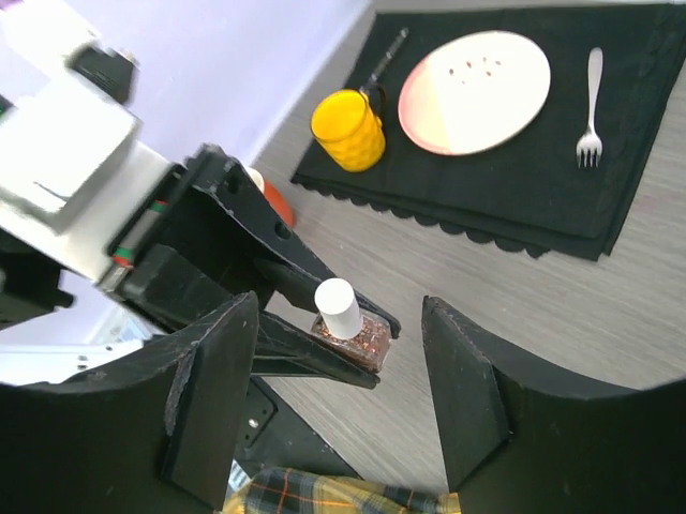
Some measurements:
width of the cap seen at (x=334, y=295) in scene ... 15 mm
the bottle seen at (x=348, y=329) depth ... 179 mm
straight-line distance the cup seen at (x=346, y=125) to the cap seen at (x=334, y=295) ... 459 mm
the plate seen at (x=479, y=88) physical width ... 210 mm
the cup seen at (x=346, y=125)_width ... 99 mm
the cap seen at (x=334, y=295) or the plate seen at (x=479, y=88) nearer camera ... The cap
